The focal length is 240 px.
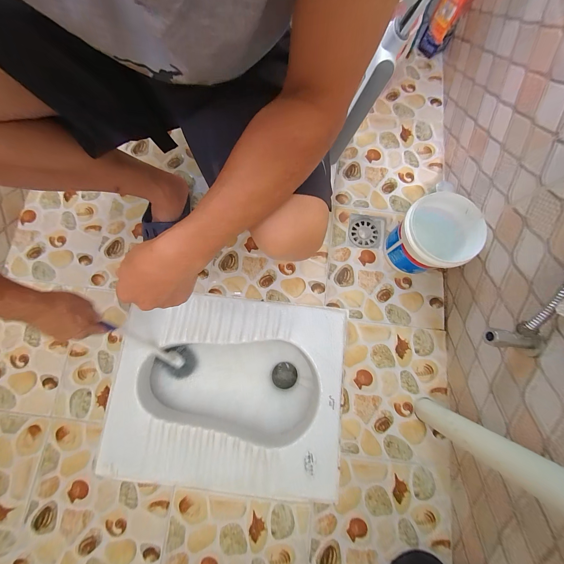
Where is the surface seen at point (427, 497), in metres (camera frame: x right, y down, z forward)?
(0.317, 0.468, 0.515)

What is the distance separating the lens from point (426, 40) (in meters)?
0.703

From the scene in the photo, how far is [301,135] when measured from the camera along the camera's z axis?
0.781 ft

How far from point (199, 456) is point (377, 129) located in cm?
97.6

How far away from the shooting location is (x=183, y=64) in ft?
0.717

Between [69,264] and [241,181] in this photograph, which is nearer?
[241,181]

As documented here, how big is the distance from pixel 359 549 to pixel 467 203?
763mm

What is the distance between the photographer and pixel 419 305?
601 mm

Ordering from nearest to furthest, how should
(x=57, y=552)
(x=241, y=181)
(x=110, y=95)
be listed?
(x=241, y=181) → (x=110, y=95) → (x=57, y=552)

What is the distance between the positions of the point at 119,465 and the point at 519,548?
0.748m

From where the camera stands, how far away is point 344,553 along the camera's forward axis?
493 mm

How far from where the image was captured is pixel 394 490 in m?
0.518

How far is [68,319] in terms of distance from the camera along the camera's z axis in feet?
1.170

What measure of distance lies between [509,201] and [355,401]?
0.515 metres

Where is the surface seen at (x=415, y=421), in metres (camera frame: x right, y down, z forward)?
(0.303, 0.316, 0.540)

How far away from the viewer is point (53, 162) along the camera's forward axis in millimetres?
333

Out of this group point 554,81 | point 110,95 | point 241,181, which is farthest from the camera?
point 554,81

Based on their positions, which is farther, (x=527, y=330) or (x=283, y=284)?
(x=283, y=284)

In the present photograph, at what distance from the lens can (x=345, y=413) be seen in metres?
0.547

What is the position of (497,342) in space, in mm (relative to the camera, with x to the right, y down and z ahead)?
(344, 96, 378)

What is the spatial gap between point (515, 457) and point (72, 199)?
1044 millimetres

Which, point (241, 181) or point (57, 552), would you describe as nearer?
point (241, 181)

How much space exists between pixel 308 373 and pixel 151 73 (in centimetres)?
69.8
